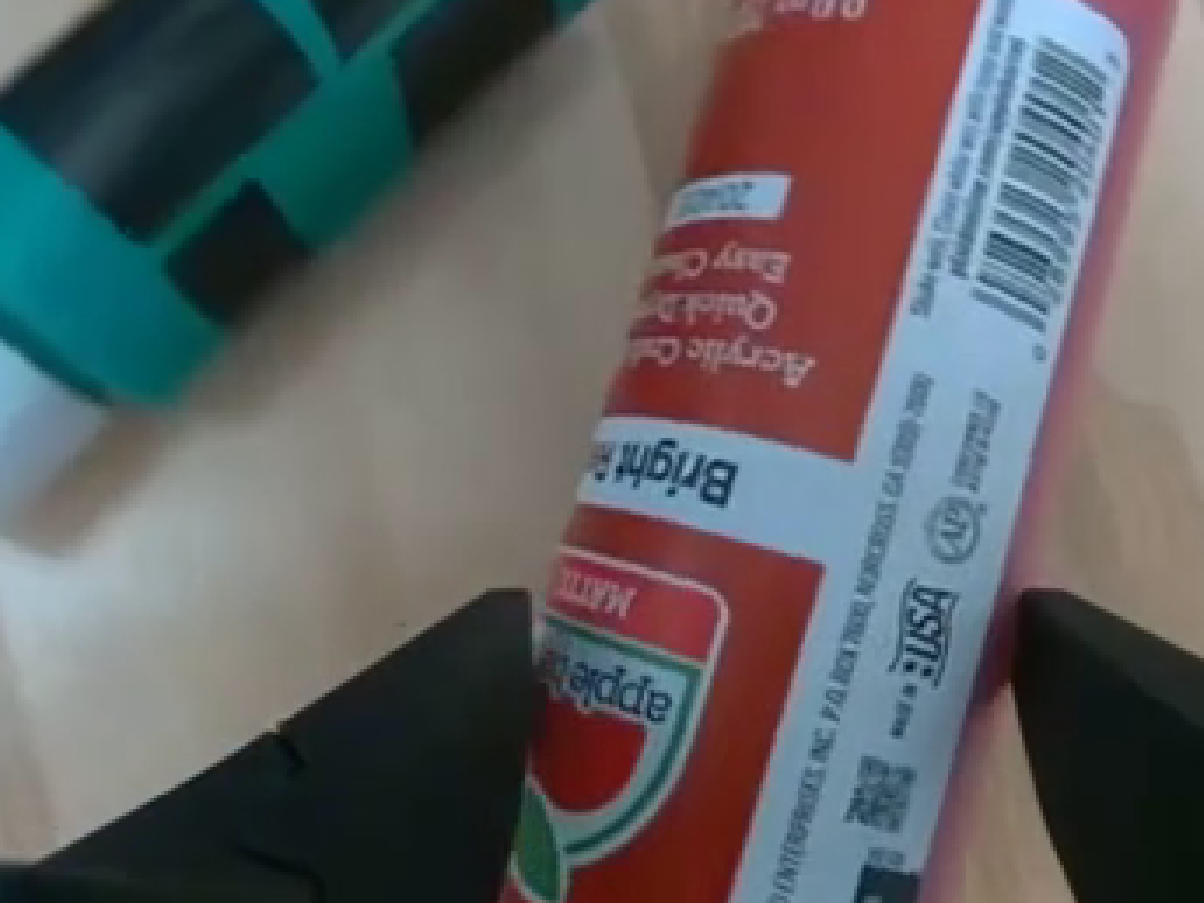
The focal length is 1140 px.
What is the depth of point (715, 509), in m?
0.096
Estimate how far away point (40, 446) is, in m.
0.111
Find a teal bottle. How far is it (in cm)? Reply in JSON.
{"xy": [201, 138], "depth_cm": 10.6}
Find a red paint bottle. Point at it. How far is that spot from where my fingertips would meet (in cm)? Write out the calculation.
Where the fingertips would meet: at (798, 626), depth ≈ 11.0 cm
Red paint bottle: at (862, 383), depth ≈ 9.6 cm
Forward = object depth - fingertip depth = 9.6 - 11.0 = -1.4 cm
Right of the fingertips ≈ 0.4 cm
Down from the fingertips ≈ -2.3 cm
Total distance = √(forward² + right² + down²) = √((-1.4)² + 0.4² + (-2.3)²) = 2.7 cm
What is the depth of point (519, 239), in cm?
14.4
